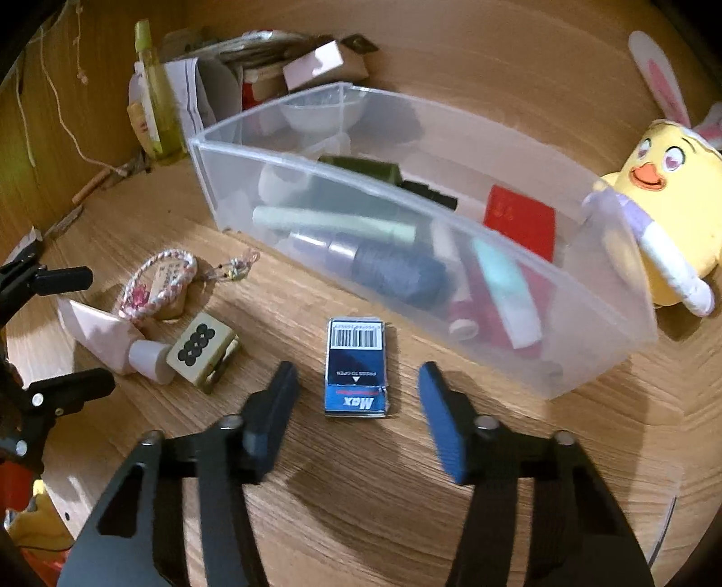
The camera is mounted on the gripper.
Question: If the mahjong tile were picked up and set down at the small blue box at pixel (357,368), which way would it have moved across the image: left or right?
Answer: right

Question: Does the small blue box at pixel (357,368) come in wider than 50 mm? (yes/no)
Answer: no

